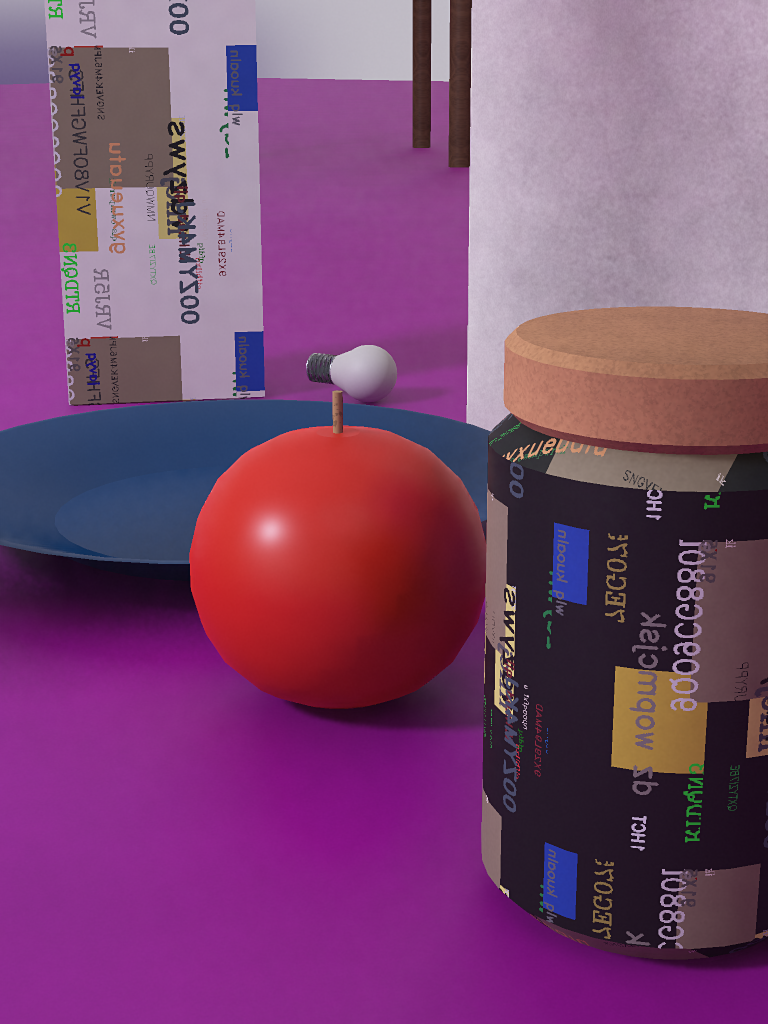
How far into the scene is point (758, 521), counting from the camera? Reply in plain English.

Somewhere near 26.1 cm.

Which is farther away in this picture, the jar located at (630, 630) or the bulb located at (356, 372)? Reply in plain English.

the bulb

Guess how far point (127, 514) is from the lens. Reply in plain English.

54.7 cm.

